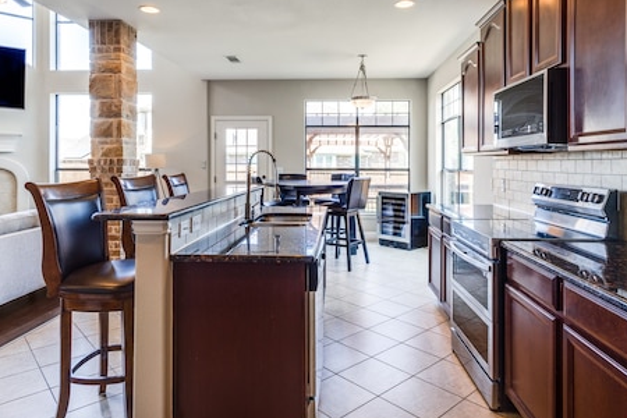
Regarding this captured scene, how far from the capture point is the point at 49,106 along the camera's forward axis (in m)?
7.10

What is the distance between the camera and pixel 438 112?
20.5ft

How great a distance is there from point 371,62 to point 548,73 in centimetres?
379

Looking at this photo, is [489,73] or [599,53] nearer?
[599,53]

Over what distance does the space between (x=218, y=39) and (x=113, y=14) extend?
1.10 m

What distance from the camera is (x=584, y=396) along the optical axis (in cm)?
149

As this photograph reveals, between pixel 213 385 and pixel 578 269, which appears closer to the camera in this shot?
pixel 578 269

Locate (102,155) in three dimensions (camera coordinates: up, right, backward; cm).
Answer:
(54, -209, -420)

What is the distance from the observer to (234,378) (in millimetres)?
1914

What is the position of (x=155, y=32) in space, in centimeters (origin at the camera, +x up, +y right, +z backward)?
(184, -164, -431)

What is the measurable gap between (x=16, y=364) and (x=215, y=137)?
4.79 metres

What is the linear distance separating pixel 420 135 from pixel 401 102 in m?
0.63

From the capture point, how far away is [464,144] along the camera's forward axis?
3.63 m

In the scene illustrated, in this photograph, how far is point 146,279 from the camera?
184 centimetres

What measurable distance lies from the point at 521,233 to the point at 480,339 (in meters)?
0.62

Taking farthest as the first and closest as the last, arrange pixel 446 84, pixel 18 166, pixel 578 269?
1. pixel 18 166
2. pixel 446 84
3. pixel 578 269

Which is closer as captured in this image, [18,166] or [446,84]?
[446,84]

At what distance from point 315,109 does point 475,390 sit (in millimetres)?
5340

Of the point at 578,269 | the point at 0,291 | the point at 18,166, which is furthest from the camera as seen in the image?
the point at 18,166

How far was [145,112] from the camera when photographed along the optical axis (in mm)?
7020

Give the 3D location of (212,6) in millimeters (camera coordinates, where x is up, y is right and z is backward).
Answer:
(1732, -860, -3518)

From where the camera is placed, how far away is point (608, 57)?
67.7 inches

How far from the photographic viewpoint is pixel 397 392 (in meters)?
2.46
